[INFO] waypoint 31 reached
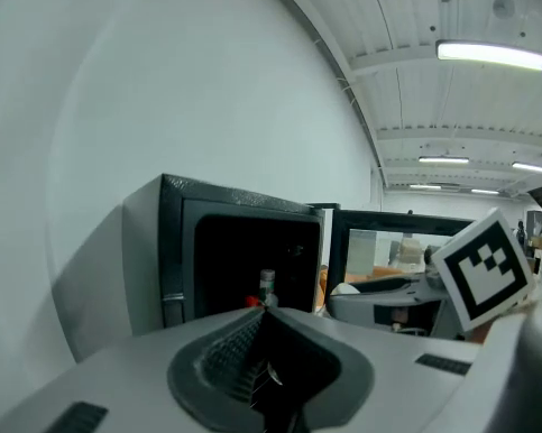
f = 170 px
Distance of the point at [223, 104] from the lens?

About 0.559 m

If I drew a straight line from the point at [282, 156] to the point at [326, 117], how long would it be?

About 0.834 m

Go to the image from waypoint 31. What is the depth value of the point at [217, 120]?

About 0.547 m

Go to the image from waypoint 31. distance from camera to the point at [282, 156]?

About 0.872 m

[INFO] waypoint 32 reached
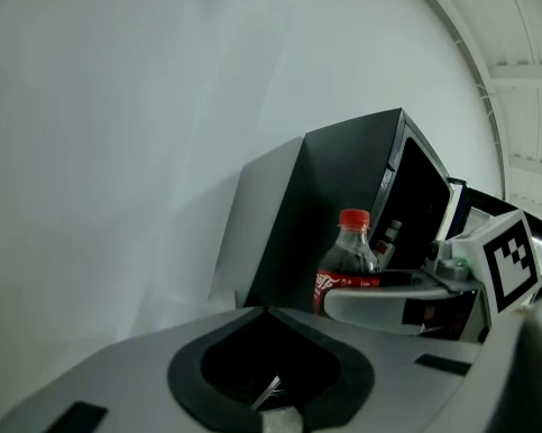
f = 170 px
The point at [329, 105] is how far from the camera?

About 0.544 m

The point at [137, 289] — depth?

About 0.431 m

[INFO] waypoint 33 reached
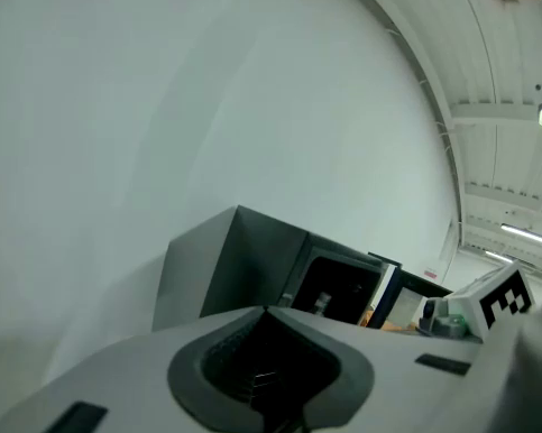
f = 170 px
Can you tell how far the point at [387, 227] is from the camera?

About 1.068 m

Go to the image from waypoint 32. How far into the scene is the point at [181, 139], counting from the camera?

About 0.374 m

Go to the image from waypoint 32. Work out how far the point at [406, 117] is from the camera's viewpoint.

About 0.237 m

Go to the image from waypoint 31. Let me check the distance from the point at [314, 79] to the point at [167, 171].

About 1.424 m

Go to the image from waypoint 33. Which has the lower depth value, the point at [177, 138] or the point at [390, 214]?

The point at [177, 138]

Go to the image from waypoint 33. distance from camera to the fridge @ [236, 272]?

About 0.419 m

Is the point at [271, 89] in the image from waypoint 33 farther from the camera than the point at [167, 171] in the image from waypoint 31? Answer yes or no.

Yes

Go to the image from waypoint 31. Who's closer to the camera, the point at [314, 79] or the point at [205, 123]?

The point at [205, 123]

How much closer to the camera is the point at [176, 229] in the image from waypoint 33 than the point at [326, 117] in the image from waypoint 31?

0.857 m

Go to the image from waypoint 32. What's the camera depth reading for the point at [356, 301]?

About 0.111 m

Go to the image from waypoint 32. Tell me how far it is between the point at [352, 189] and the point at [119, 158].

About 0.551 m

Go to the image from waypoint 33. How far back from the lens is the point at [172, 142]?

About 0.376 m

